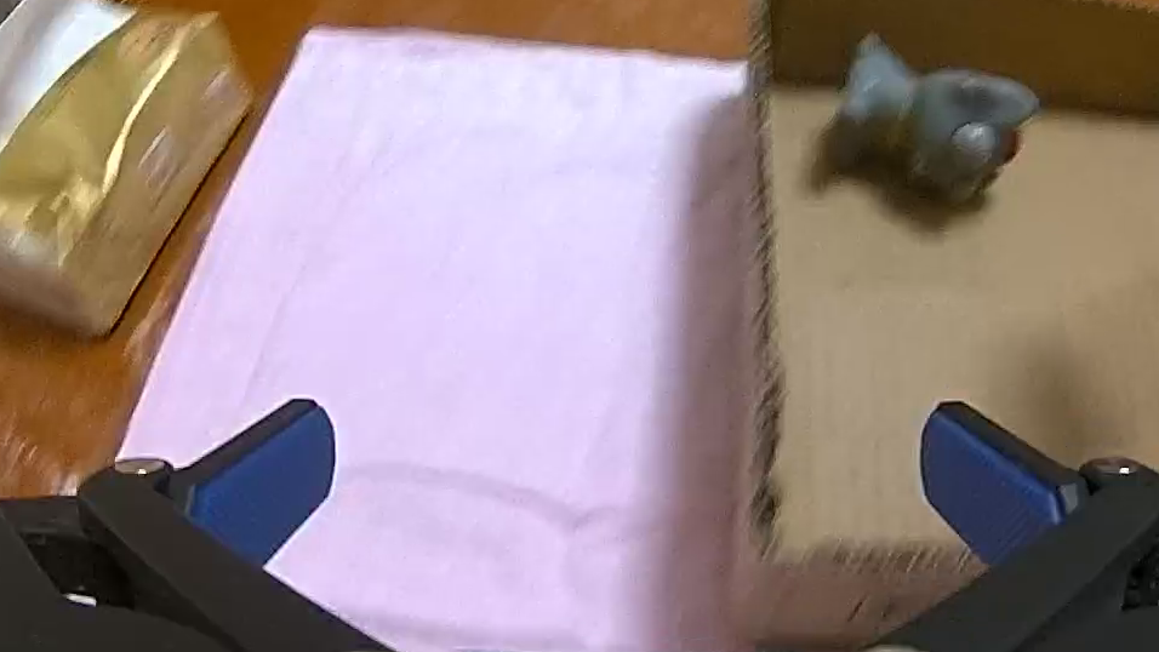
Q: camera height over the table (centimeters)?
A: 26.8 cm
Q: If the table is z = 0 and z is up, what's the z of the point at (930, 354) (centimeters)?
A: 1.9 cm
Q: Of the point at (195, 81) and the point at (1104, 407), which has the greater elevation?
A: the point at (195, 81)
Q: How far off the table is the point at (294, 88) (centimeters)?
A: 0.0 cm
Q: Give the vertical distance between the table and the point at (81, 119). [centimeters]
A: 6.1 cm
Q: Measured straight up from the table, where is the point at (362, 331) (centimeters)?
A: 0.0 cm
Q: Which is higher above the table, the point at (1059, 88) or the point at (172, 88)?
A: the point at (172, 88)
